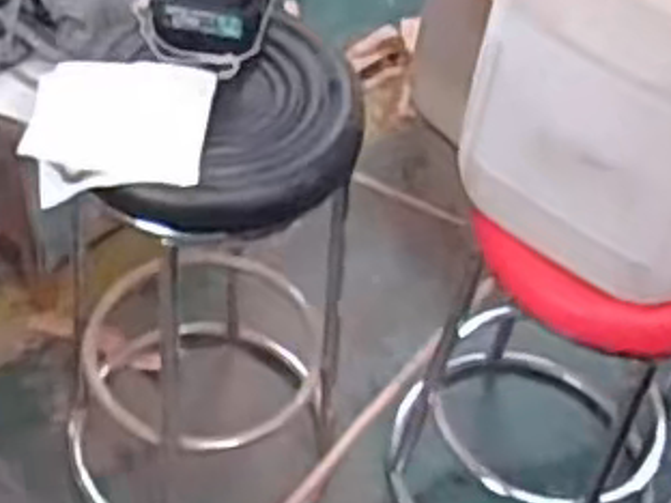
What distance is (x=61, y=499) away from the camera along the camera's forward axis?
194.1 centimetres

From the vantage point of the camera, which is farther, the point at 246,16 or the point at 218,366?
the point at 218,366

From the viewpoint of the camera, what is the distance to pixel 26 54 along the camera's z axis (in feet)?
5.549

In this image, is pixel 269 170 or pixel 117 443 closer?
pixel 269 170

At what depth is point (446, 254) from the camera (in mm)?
2354

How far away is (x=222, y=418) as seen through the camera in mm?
2050

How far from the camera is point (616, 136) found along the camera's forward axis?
120.2 cm

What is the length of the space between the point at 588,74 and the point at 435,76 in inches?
52.28

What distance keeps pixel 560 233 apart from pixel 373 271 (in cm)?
107.5

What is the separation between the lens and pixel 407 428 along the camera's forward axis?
76.96 inches

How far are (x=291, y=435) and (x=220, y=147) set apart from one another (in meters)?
0.722

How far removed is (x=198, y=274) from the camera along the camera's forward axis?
2027 mm

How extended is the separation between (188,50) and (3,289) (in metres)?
0.907

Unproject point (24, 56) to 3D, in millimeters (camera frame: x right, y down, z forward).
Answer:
(-448, -280, 1691)

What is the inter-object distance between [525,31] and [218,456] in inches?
34.90

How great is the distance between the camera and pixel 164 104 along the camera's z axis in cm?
127.3

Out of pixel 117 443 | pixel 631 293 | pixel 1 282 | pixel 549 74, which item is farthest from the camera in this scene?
pixel 1 282

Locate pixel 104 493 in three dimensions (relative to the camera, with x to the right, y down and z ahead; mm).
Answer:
(-355, 370, 1855)

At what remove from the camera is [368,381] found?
6.943 ft

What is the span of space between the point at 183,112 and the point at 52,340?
0.900m

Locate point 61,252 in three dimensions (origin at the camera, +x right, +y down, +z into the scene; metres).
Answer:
(-0.439, 0.002, 1.904)

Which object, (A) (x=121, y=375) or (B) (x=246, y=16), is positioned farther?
(A) (x=121, y=375)

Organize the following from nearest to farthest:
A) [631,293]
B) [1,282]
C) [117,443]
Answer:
[631,293] → [117,443] → [1,282]
